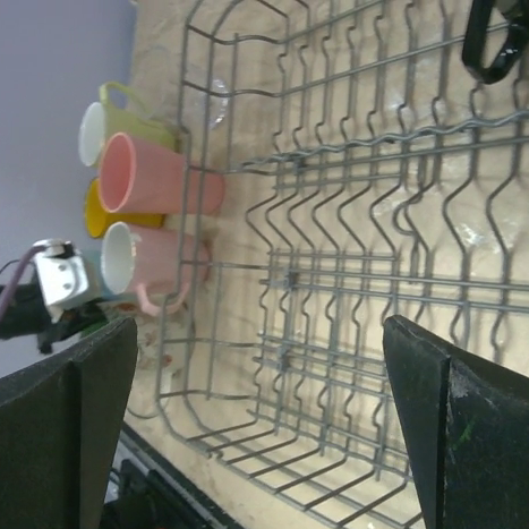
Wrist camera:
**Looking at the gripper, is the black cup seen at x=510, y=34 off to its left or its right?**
Right

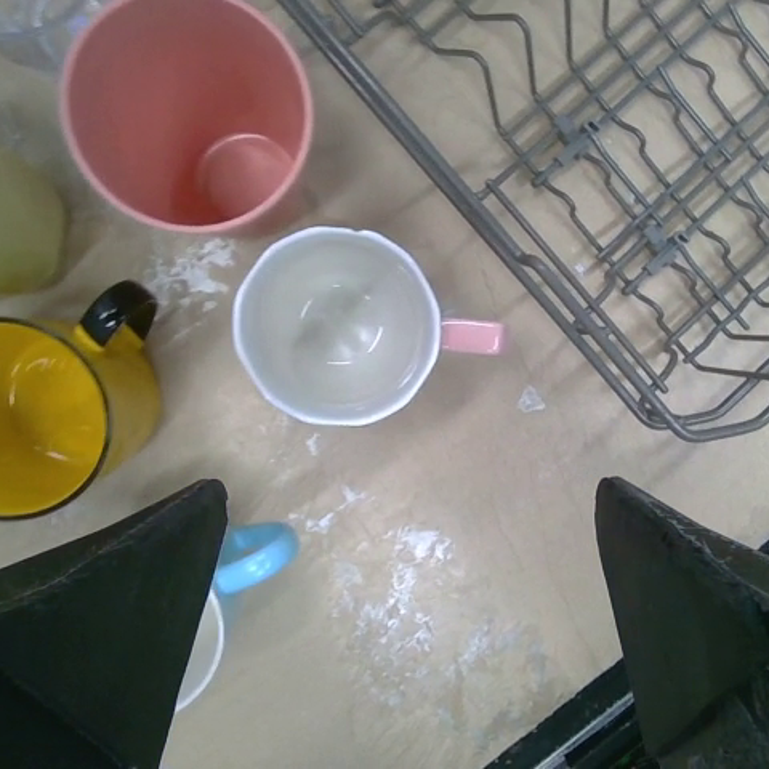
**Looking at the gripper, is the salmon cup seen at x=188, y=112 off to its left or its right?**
Left

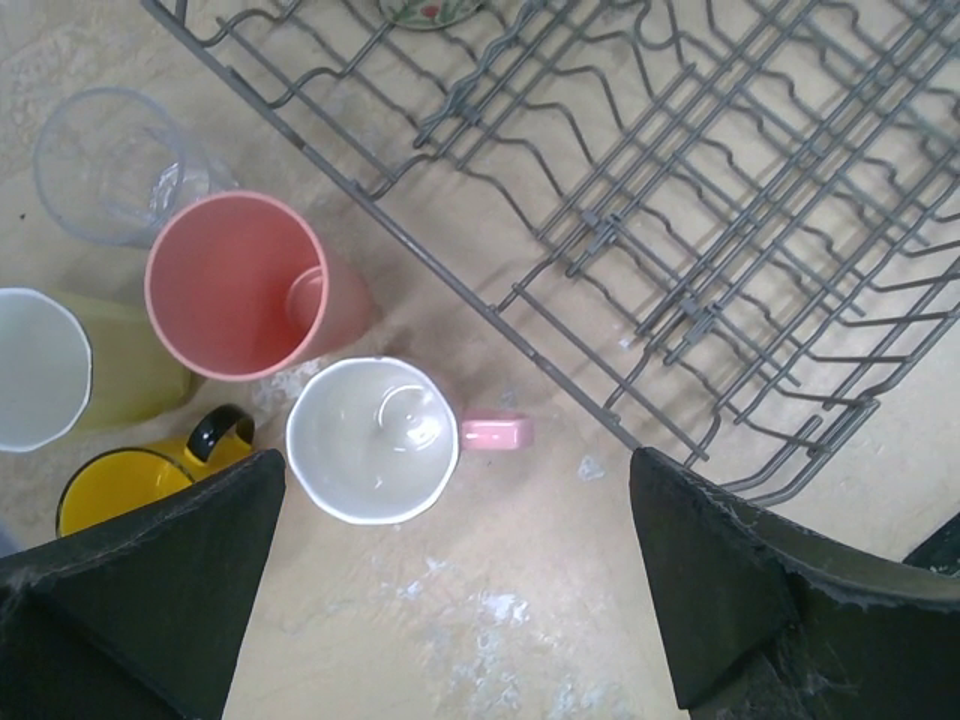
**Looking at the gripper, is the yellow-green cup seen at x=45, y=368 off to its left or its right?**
Left

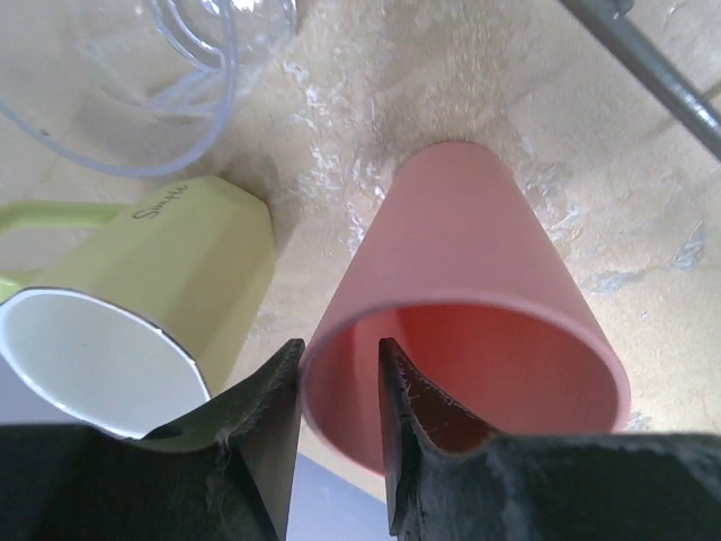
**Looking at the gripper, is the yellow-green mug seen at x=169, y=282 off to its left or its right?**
Left

